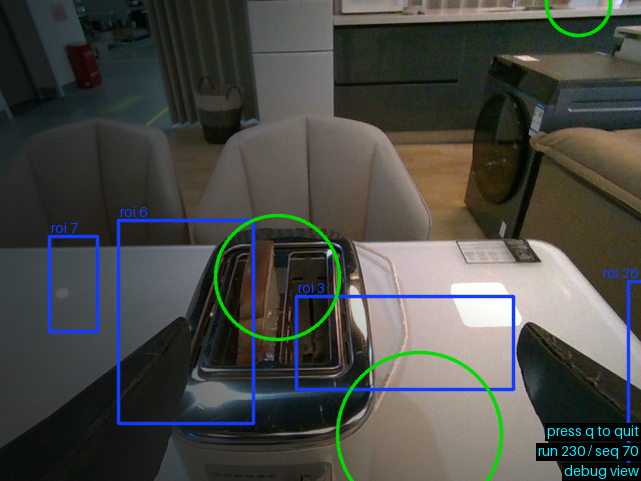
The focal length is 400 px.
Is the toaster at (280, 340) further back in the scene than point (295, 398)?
Yes.
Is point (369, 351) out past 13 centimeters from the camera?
Yes.
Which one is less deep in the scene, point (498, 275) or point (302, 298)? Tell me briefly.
Going with point (302, 298).
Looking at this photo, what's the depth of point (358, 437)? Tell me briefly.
Roughly 26.5 centimeters from the viewpoint.
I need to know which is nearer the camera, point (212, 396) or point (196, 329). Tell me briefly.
Point (212, 396) is the nearer one.
